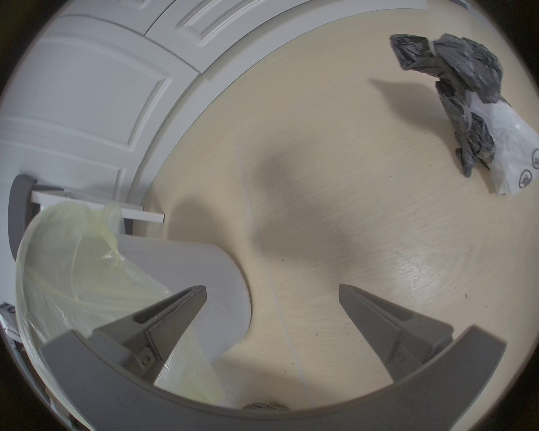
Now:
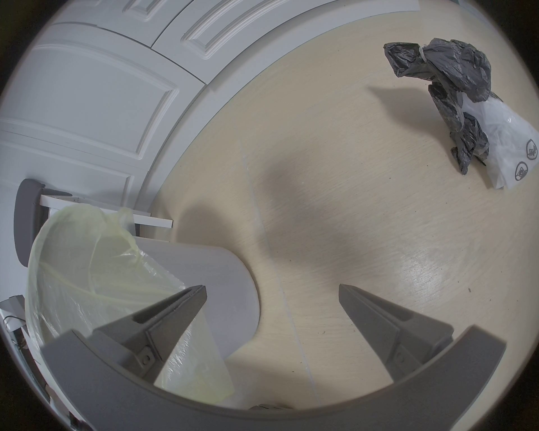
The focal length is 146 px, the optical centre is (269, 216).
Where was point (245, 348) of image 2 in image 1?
[237, 346]
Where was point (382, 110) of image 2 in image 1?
[385, 105]
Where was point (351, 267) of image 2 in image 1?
[346, 269]
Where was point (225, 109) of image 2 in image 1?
[220, 100]
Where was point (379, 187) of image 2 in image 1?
[378, 186]
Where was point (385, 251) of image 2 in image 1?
[383, 254]
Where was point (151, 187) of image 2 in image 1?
[143, 180]
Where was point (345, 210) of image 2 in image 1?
[342, 208]
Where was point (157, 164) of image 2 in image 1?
[149, 156]
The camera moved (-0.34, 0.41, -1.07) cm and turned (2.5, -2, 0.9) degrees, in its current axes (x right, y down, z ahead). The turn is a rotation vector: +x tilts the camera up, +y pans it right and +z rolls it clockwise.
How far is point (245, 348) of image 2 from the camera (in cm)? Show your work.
Same point in image 1: (237, 346)
Lens distortion: too large to triangulate
Estimated depth ≈ 19.8 cm
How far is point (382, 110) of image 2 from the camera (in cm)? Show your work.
Same point in image 1: (385, 105)
Lens distortion: too large to triangulate
Estimated depth ≈ 13.5 cm
